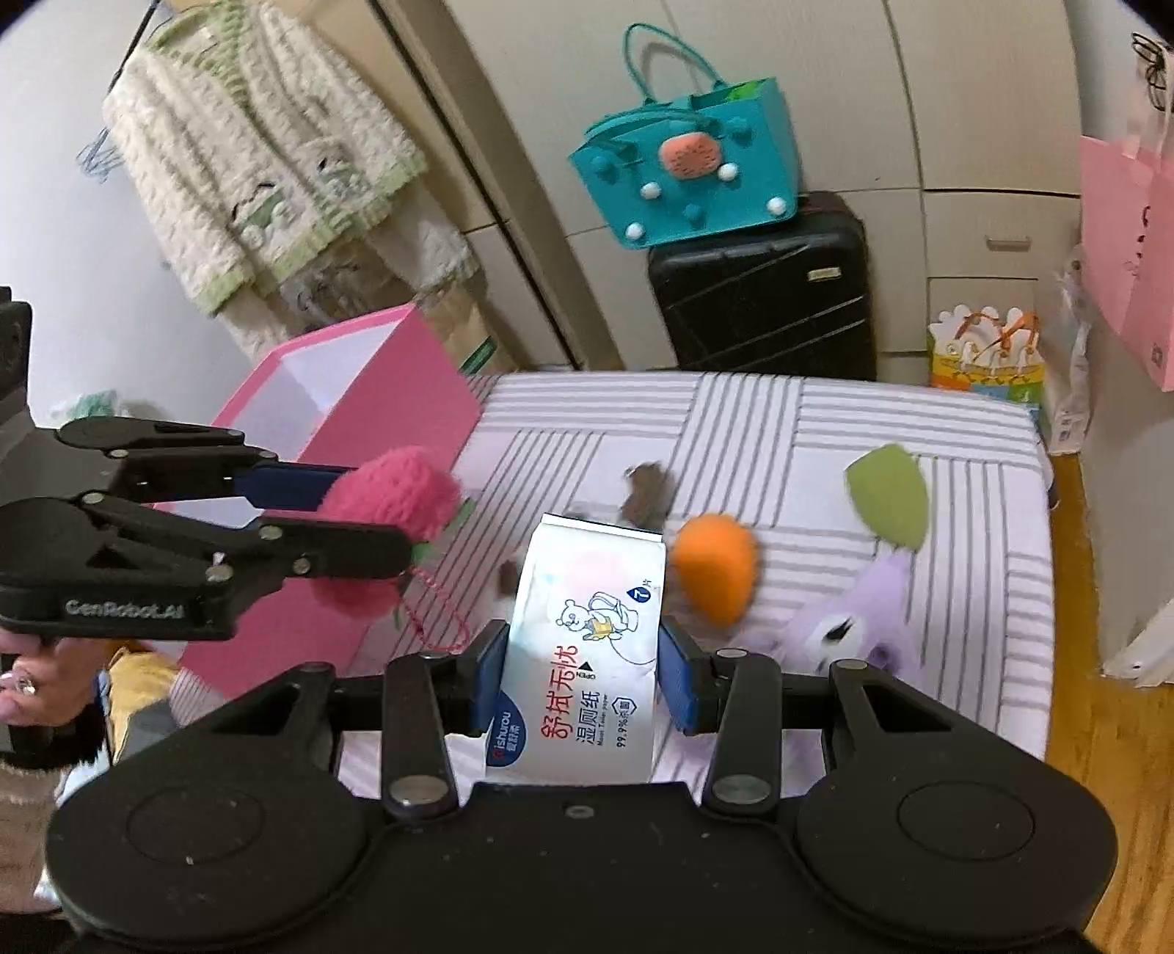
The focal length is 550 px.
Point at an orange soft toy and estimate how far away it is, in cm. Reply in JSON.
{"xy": [715, 551], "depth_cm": 22.9}
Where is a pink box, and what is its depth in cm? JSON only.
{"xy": [348, 392], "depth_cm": 30.7}
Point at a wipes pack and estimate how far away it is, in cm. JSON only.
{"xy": [572, 720], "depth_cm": 13.2}
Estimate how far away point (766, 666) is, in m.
0.100
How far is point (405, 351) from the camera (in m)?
0.347
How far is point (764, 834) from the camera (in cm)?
5.3
